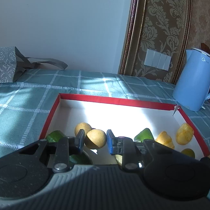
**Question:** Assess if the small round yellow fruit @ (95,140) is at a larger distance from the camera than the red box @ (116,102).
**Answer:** no

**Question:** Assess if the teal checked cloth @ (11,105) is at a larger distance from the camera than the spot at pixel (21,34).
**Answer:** no

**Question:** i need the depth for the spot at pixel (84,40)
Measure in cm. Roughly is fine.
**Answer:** 51 cm

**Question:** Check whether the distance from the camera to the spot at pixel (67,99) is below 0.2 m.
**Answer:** no

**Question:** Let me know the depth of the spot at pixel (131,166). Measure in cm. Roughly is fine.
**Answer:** 6 cm

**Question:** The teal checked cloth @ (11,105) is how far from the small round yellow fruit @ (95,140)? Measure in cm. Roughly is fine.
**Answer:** 23 cm

